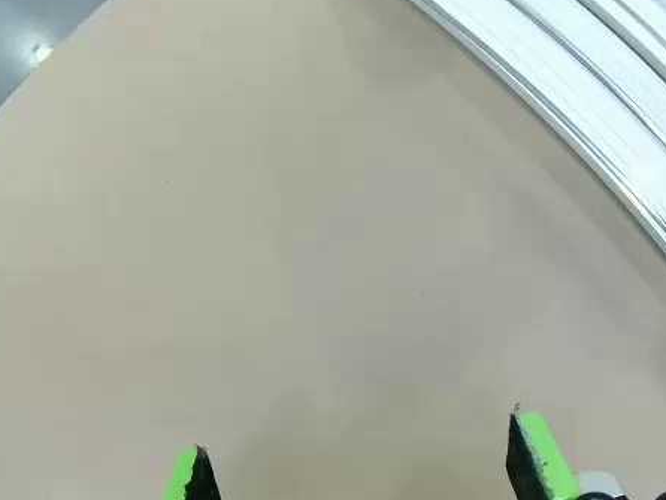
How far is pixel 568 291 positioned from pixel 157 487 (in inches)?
8.77

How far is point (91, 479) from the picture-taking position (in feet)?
0.834

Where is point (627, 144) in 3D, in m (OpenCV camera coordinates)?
(0.143, -0.052, 0.233)

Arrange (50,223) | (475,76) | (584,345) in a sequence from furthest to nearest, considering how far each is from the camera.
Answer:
(50,223) > (475,76) > (584,345)

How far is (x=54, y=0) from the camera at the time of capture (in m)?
1.516

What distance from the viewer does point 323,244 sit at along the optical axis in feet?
0.836

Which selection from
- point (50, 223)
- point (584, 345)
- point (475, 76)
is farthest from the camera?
point (50, 223)

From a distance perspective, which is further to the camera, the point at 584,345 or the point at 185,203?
the point at 185,203

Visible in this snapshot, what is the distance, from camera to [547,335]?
230 mm

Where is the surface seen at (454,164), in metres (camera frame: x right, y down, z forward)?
(0.058, -0.041, 0.251)

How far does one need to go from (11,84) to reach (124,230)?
5.254ft

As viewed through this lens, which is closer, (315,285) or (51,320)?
(315,285)

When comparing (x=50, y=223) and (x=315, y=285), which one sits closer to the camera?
(x=315, y=285)

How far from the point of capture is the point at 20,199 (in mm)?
292

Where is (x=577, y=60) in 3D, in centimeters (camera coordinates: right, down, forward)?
(12.4, -9.7, 24.5)

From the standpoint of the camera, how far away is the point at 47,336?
27.3cm

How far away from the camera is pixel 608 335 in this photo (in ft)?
0.737

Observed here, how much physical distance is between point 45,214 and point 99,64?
3.83 inches

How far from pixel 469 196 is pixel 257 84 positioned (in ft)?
0.408

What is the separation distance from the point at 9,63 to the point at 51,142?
1.598 meters

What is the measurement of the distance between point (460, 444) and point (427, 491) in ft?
0.088

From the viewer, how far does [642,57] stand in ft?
0.784

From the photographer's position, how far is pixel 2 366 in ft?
0.906
